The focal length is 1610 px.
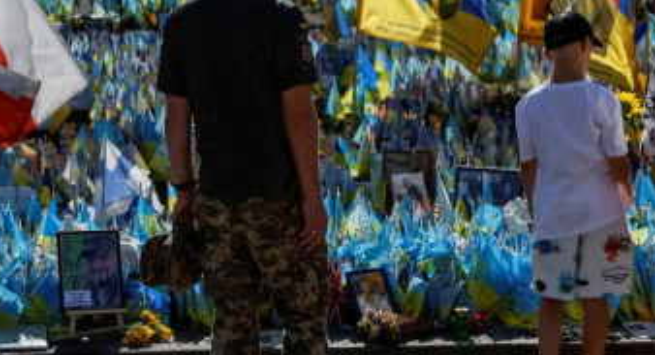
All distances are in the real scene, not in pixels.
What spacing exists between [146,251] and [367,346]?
1357 mm

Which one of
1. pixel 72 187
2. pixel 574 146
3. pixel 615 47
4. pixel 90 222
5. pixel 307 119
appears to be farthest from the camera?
pixel 615 47

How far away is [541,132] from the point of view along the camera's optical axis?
5961mm

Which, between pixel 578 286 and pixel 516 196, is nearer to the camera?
pixel 578 286

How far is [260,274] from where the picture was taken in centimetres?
516

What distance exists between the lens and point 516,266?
663 centimetres

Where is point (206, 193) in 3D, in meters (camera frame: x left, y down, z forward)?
(0.38, 0.05, 5.09)

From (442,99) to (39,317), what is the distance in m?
6.21

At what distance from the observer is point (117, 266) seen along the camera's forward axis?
6.28 m

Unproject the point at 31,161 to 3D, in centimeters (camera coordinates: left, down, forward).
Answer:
(163, -8, 883)

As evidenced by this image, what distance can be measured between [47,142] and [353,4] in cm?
856

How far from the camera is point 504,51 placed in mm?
14626

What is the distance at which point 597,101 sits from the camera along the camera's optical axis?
19.3ft

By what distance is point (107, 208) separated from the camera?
7.37 meters

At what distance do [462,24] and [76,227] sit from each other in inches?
213

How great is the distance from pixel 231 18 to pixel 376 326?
181cm

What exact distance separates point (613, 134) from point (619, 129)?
3 centimetres

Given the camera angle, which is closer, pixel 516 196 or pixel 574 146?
pixel 574 146

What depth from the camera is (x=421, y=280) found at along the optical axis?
6.51 m

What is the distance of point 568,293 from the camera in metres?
5.96

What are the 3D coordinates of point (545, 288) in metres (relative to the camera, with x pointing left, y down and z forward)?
(-0.81, 0.41, 6.02)

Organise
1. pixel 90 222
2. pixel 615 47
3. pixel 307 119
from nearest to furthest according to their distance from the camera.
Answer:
pixel 307 119 < pixel 90 222 < pixel 615 47

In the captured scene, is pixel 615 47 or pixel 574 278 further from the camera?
pixel 615 47
